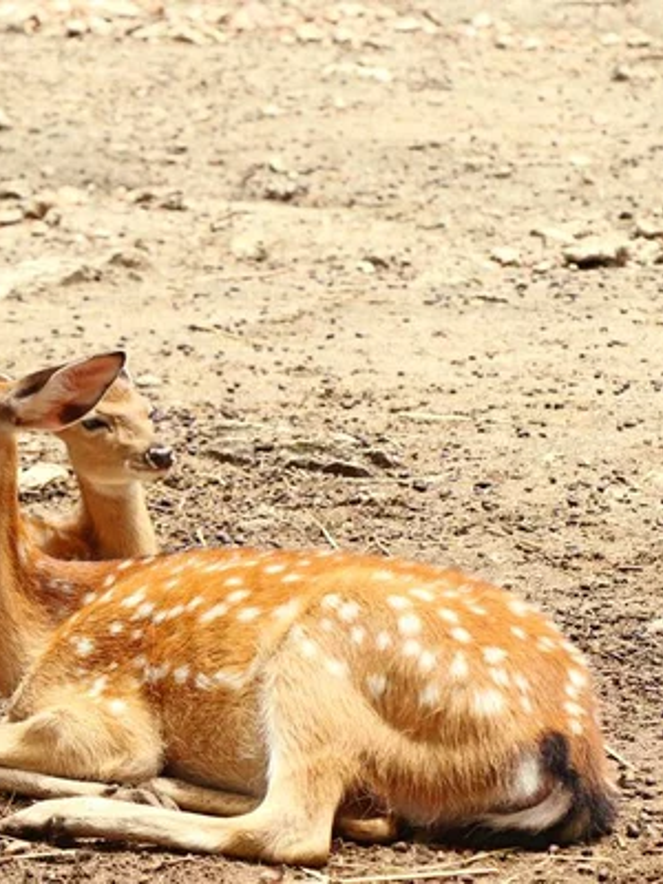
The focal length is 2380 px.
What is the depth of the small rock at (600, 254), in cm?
1141.4
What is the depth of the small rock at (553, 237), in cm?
1190.6
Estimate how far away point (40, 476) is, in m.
8.750
